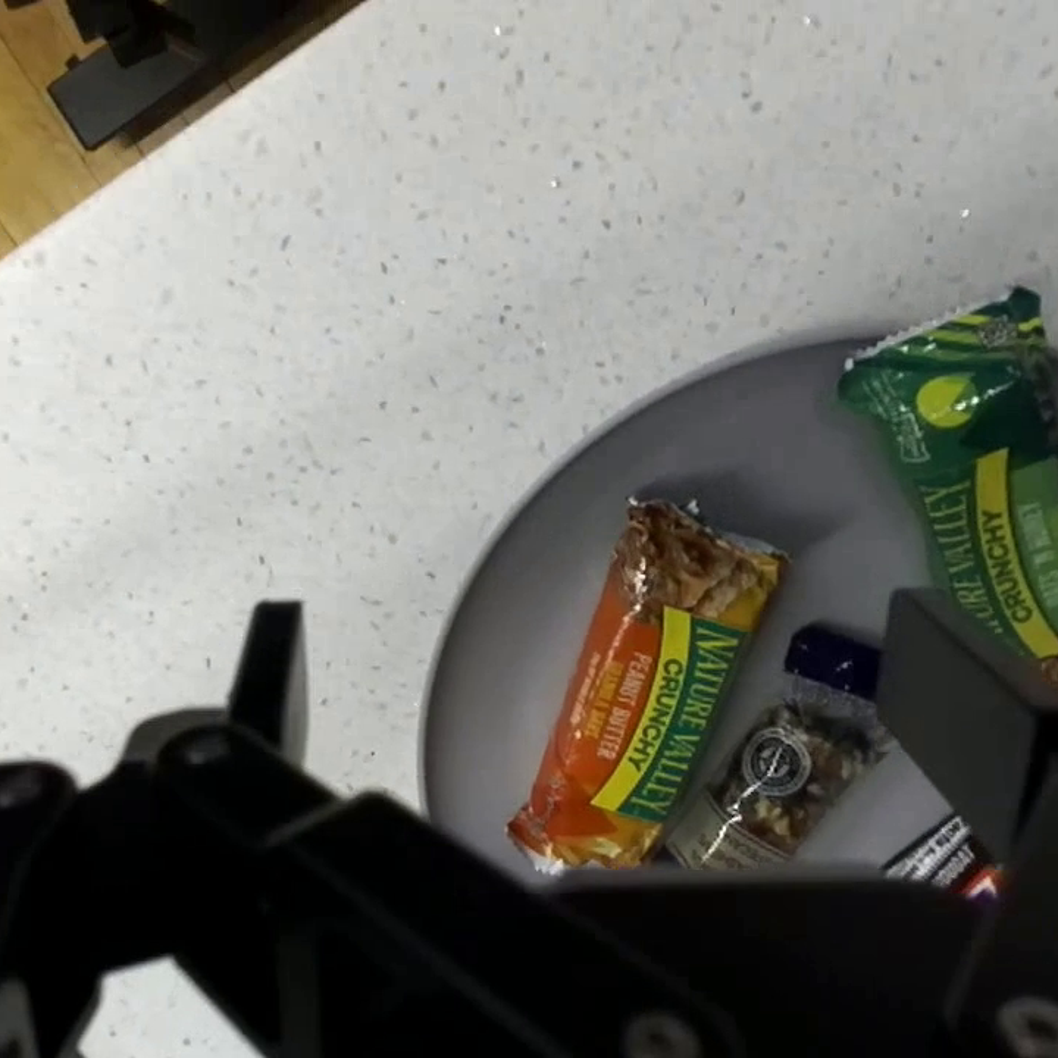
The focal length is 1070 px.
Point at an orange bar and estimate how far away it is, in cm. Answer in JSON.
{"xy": [617, 706], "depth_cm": 31.4}
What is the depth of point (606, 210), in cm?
30.0
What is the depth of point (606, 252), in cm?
30.3
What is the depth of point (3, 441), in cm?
32.9
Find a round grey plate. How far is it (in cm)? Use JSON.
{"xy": [485, 647], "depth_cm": 33.0}
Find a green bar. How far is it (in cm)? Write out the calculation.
Location: (972, 456)
Opposite edges: (930, 324), (1053, 657)
Apparent size = sqrt((1053 - 930)^2 + (657 - 324)^2) = 355 px
Physical size ≈ 10.1 cm
Depth = focal length * physical size / apparent size = 1070 * 10.1 / 355 = 30.4 cm
